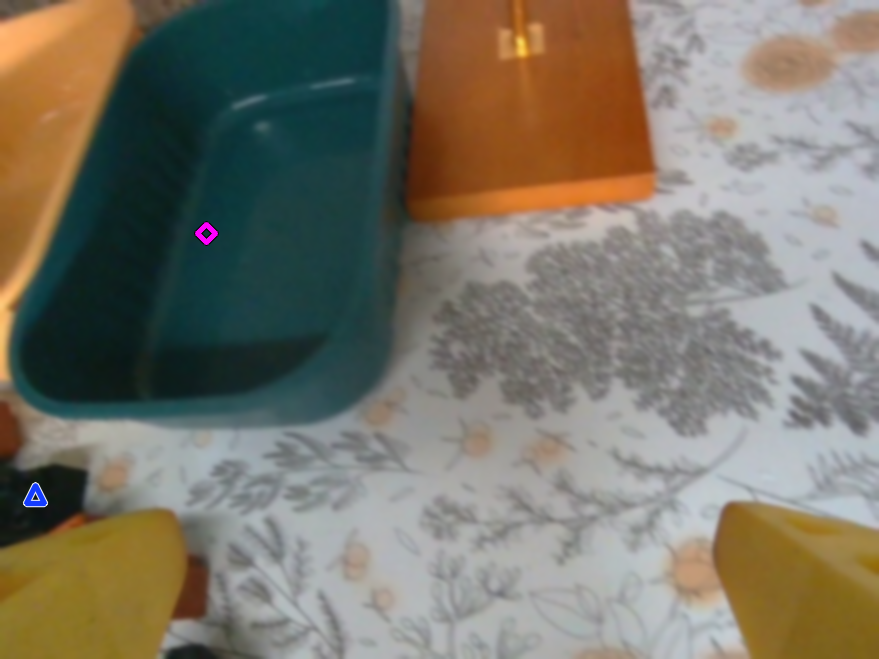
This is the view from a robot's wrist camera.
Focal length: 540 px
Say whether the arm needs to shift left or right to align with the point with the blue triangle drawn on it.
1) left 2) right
1

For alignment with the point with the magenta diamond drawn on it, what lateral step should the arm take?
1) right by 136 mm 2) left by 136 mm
2

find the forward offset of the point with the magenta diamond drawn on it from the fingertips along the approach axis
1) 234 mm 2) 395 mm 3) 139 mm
1

